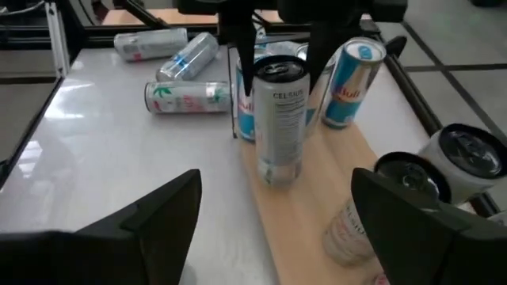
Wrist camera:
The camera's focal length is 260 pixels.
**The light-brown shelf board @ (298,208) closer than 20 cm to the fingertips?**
Nope

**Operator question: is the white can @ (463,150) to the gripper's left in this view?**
Nope

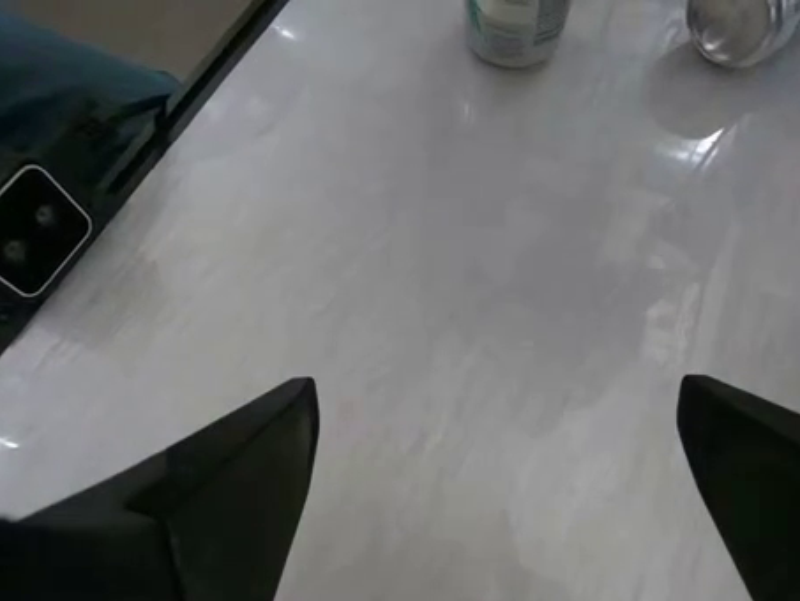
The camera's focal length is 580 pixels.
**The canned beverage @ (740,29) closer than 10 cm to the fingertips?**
Nope

